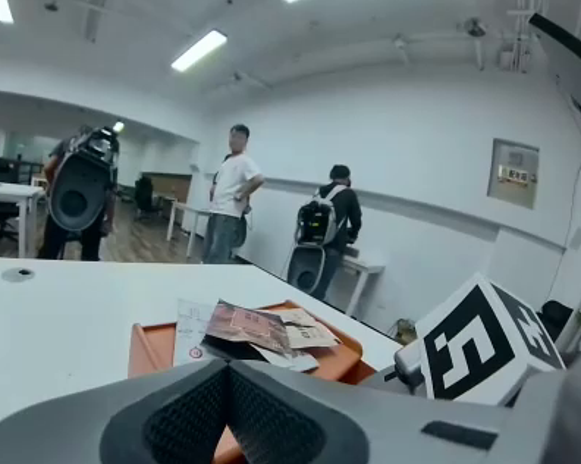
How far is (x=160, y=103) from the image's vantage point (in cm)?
346.8

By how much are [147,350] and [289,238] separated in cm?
301.1

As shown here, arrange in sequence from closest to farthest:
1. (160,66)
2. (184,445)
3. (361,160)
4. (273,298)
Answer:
(184,445), (273,298), (361,160), (160,66)

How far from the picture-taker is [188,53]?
2309mm

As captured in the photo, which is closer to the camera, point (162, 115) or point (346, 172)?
point (346, 172)

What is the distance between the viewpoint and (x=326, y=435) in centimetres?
4.9

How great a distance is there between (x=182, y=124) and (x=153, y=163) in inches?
61.90

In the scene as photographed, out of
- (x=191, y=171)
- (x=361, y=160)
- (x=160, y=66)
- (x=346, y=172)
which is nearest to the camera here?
(x=346, y=172)

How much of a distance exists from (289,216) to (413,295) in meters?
1.803

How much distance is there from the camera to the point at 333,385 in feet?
0.248

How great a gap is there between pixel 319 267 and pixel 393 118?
1934 millimetres

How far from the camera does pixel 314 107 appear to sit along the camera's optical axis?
3014 millimetres

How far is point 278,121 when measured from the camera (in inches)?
132.36

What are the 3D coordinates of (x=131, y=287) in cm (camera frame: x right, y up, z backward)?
(-31.1, -10.8, -35.6)

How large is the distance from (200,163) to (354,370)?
16.059ft

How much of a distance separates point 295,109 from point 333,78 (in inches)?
27.23

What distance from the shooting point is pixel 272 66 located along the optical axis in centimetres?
307.3

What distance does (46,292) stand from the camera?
0.699 ft

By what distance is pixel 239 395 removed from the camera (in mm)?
84

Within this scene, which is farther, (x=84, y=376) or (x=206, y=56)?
(x=206, y=56)

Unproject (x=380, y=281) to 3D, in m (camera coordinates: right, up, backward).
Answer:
(1.004, -0.519, -2.451)

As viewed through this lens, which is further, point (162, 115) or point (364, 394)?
point (162, 115)

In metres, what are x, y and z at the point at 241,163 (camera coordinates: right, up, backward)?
(-0.430, 0.637, -1.988)
